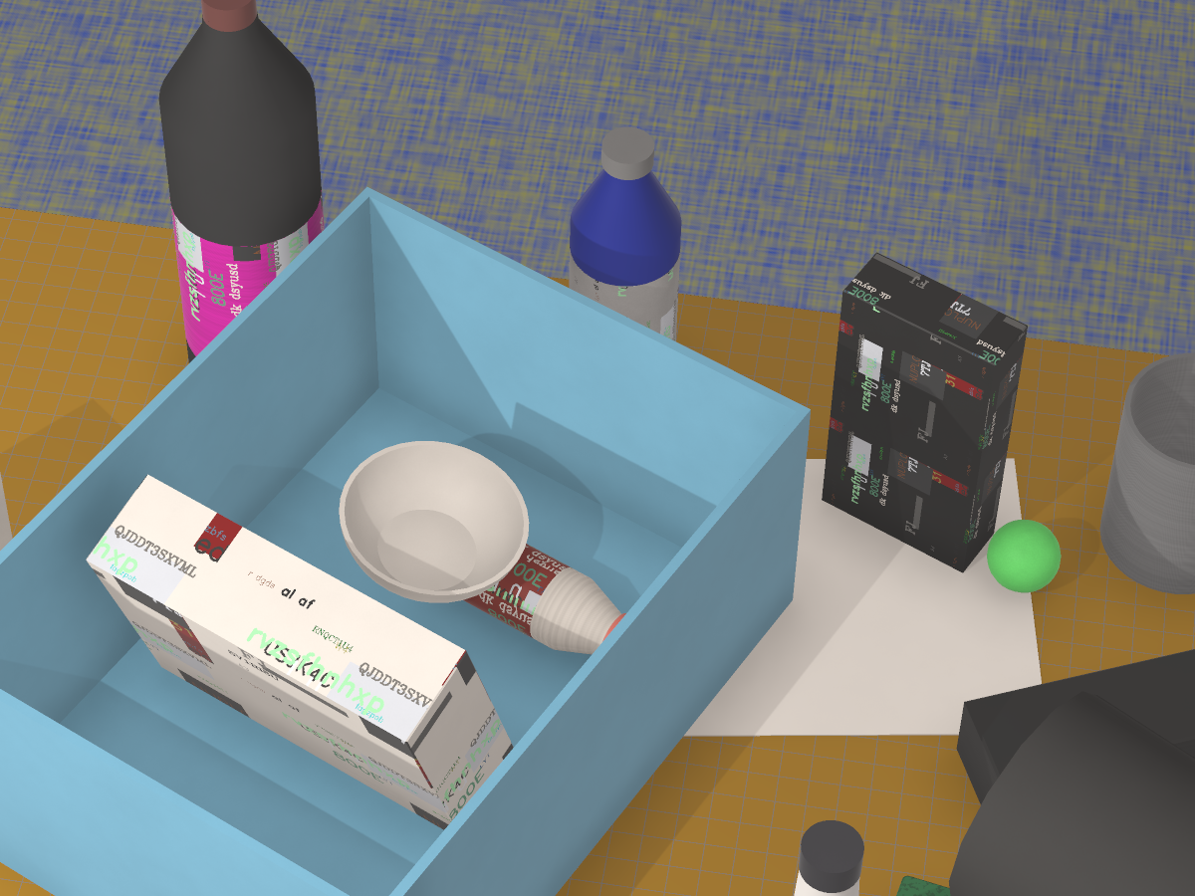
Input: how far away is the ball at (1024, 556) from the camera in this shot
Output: Approximately 1.99m.
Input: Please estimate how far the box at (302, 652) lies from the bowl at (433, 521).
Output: Approximately 0.20m.
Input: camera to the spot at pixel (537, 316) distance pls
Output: Approximately 1.96m.
